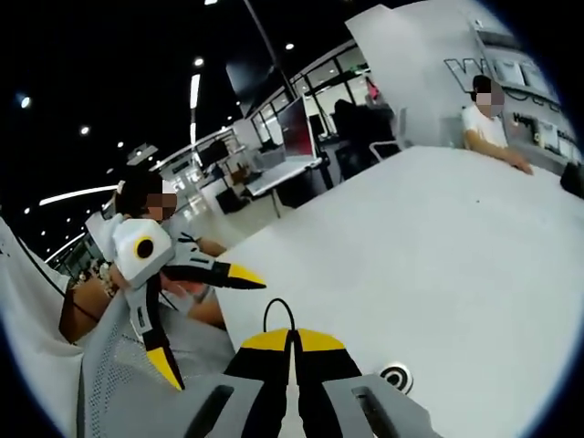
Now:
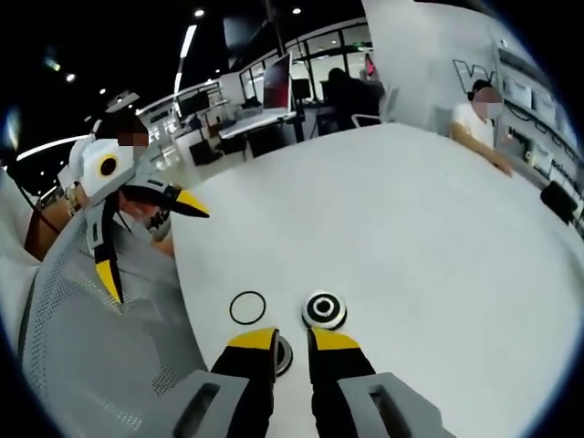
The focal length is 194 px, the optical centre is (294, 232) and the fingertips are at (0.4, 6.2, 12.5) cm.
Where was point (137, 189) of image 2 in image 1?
[180, 268]
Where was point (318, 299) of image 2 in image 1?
[388, 373]
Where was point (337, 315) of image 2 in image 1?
[405, 384]
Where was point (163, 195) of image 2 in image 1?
[211, 272]
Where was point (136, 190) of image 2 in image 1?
[179, 269]
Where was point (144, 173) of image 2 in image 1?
[185, 251]
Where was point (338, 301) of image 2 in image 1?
[405, 372]
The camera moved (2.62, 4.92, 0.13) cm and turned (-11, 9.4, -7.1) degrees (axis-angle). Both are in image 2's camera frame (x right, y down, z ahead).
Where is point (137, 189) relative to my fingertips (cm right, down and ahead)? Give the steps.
Same point in image 1: (180, 268)
Lens distortion: too large to triangulate
Estimated depth ≈ 17.7 cm
Right of the camera ≈ -19.4 cm
Down from the camera ≈ -5.4 cm
From the fingertips = (right, down, depth) - fingertips = (-19.4, -5.4, 17.7) - (0.4, 6.2, 12.5) = (-19.8, -11.6, 5.2) cm
Between the fingers? no
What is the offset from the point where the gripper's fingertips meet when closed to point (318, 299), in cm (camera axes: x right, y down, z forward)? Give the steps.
Same point in image 1: (388, 373)
Lens distortion: too large to triangulate
Estimated depth ≈ 17.4 cm
Right of the camera ≈ 2.3 cm
Down from the camera ≈ 6.3 cm
From the fingertips = (right, down, depth) - fingertips = (2.3, 6.3, 17.4) - (0.4, 6.2, 12.5) = (1.9, 0.1, 4.9) cm
Between the fingers? no
